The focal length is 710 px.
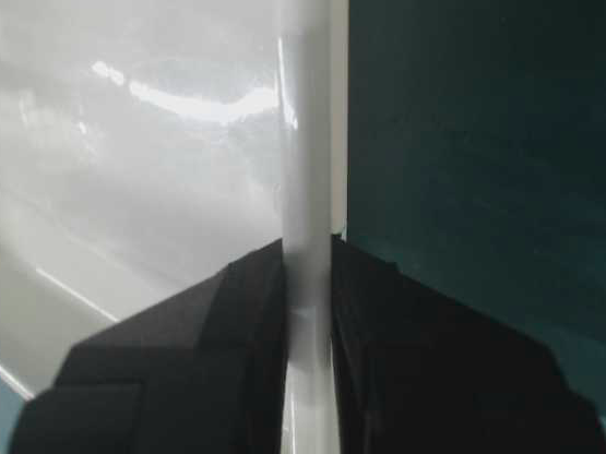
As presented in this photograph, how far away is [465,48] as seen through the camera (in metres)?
0.139

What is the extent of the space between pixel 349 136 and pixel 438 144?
24 mm

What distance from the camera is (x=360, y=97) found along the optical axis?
0.528 feet

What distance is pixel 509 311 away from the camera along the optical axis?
0.155 meters

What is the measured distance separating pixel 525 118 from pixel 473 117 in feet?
0.037

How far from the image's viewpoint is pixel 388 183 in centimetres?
16.5

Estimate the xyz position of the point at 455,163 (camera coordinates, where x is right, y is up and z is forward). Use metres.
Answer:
(0.032, 0.013, 0.150)

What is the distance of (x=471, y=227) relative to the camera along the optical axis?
0.154m

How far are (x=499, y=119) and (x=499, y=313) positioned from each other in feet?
0.145

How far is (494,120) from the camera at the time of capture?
14.0 centimetres

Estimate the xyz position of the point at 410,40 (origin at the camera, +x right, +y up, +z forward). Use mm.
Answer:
(22, 38, 147)

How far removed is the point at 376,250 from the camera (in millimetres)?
176

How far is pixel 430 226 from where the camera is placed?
0.161 m

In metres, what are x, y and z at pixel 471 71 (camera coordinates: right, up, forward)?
(0.033, 0.030, 0.140)

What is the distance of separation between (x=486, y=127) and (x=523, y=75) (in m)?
0.013

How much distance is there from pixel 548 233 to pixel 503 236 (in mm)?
10

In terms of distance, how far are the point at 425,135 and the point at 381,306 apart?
61 millimetres

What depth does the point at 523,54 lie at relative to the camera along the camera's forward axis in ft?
0.431
